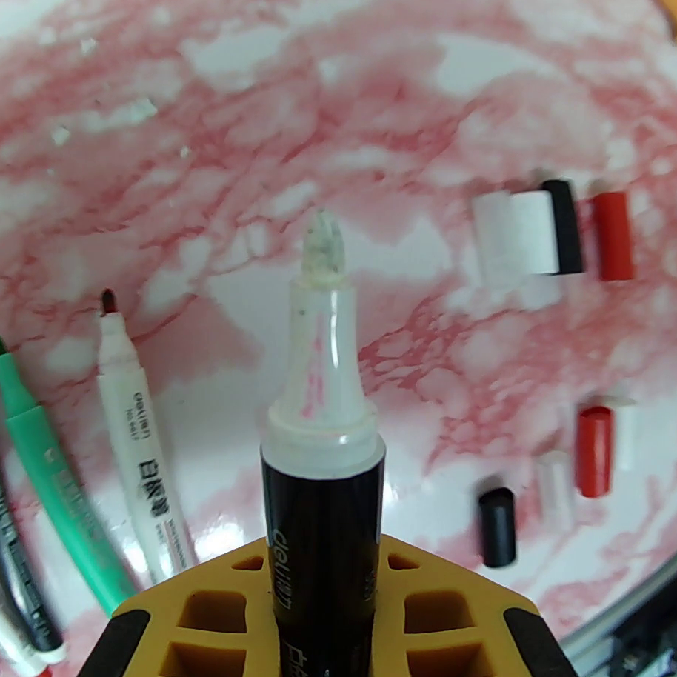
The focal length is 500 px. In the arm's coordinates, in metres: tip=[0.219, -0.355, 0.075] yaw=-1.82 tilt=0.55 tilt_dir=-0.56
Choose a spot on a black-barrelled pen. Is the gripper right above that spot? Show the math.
Black-barrelled pen: pixel (318, 444)
Where the gripper would land: (298, 537)
Gap right in the picture ≈ -0.005 m (measured parallel to the ground, though from here the point appears right of the landing spot)
Gap up in the picture ≈ 0.029 m
Picture right, in the arm's axes = (cos(yaw), sin(yaw)) = (cos(-1.82), sin(-1.82)) = (-0.247, -0.969)
Picture up, in the arm's axes = (-sin(yaw), cos(yaw)) = (0.969, -0.247)
Move = gap right × picture right + gap up × picture up = -0.005 × (-0.247, -0.969) + 0.029 × (0.969, -0.247) = (0.029, -0.002) m
Target = tip + move = (0.219, -0.355) + (0.029, -0.002) = (0.248, -0.357) m
Length of the move = √(0.029² + (-0.002)²) = 0.029 m
Lined up (within 0.02 m)? 0.029 ≥ 0.02, so no
